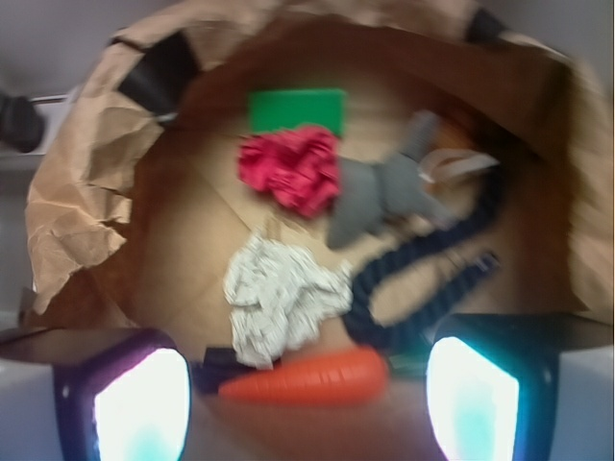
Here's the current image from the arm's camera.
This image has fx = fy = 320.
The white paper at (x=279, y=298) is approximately 6.2cm in width.
